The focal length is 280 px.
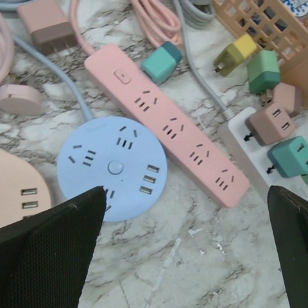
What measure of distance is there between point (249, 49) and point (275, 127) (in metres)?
0.119

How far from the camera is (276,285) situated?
0.333 meters

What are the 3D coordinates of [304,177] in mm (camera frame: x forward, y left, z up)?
(363, -211, -33)

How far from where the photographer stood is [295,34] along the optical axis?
346mm

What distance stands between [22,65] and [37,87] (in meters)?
0.028

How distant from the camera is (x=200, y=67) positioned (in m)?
0.367

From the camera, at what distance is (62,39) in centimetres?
31.2

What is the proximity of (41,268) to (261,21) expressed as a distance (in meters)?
0.368

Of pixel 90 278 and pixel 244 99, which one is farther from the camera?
pixel 244 99

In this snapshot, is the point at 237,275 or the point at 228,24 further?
the point at 228,24

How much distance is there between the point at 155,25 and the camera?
13.38 inches

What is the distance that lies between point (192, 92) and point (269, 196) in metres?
0.243

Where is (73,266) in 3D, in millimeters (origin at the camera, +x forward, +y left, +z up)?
(116, 31, -44)

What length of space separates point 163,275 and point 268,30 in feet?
1.101

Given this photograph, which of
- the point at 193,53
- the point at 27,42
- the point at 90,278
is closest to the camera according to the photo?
the point at 90,278

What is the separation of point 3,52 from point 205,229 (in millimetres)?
282

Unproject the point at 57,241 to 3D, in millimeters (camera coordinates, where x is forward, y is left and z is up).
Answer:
(103, 33, -31)

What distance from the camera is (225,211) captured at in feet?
1.108

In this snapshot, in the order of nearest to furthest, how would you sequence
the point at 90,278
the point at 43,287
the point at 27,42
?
the point at 43,287
the point at 90,278
the point at 27,42

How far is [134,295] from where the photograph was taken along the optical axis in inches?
11.80

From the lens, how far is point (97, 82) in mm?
312

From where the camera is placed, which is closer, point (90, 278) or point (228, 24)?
point (90, 278)

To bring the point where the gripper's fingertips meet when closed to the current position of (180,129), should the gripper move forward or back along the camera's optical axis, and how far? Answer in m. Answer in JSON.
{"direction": "forward", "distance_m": 0.166}

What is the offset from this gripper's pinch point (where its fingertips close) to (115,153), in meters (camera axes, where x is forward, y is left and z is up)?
(0.146, 0.055, 0.021)

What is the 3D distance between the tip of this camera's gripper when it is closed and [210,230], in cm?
20.1

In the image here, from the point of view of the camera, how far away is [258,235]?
0.340 meters

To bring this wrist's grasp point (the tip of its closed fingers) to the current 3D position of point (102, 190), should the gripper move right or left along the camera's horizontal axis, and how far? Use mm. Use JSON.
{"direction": "left", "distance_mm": 44}
